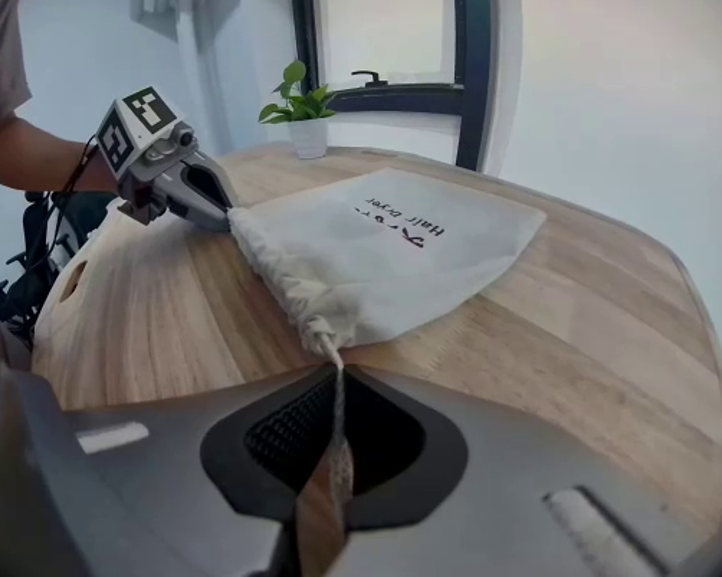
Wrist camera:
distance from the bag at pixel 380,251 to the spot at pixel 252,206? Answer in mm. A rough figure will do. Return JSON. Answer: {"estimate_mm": 211}
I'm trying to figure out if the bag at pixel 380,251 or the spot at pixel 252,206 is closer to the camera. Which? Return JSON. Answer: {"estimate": "bag at pixel 380,251"}
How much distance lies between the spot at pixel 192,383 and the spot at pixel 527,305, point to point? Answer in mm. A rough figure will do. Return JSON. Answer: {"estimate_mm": 230}
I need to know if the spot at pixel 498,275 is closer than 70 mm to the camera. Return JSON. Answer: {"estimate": false}
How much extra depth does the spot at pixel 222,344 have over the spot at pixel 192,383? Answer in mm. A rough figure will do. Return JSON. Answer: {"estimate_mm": 21}
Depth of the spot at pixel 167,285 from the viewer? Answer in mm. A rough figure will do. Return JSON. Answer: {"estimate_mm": 165}
